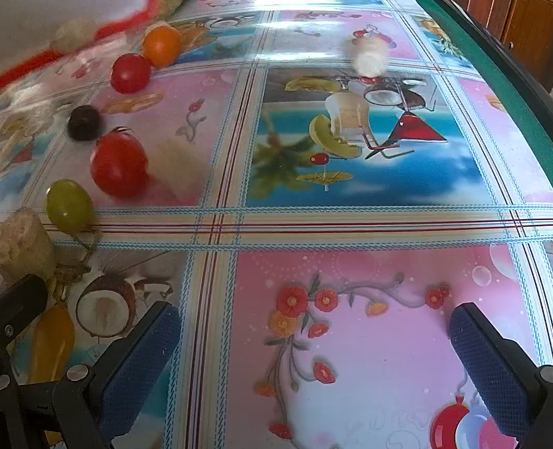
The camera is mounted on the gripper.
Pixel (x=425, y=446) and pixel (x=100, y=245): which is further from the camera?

Pixel (x=100, y=245)

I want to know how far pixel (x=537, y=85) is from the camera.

17.5 cm

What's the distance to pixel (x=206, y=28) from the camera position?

27.7 cm

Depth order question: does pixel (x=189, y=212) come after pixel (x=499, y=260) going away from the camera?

Yes

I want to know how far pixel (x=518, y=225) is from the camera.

12.2 cm

